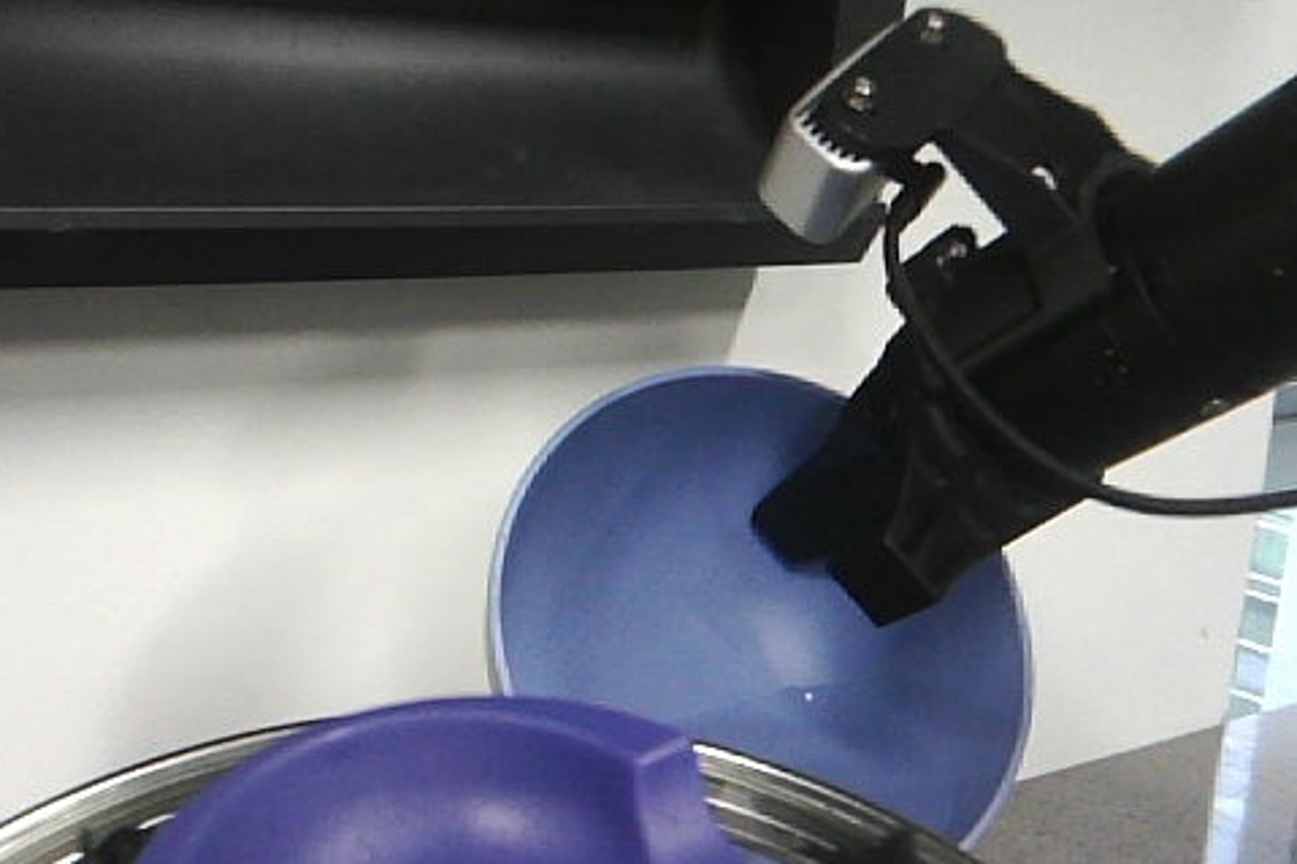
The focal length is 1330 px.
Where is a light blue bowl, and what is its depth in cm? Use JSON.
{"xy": [640, 591], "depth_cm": 38.4}
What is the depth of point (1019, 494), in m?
0.302
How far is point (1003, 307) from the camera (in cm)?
30.4
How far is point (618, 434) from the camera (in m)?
0.362
